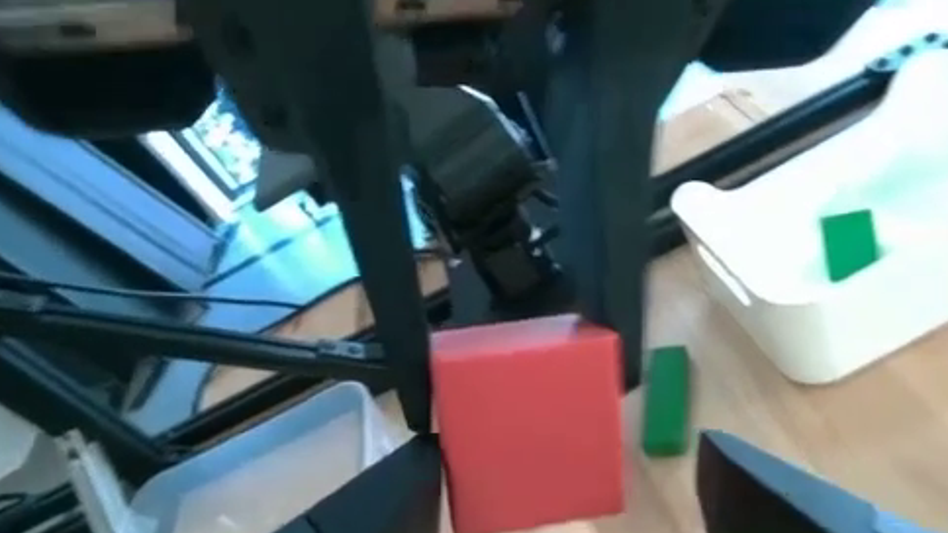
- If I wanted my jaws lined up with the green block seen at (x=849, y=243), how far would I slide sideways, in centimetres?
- 19.8 centimetres to the right
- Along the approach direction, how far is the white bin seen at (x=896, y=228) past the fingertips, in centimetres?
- 32.2 centimetres
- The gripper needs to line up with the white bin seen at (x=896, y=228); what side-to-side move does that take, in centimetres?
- 24.0 centimetres to the right
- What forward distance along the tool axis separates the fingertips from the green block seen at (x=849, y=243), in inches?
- 11.8 inches
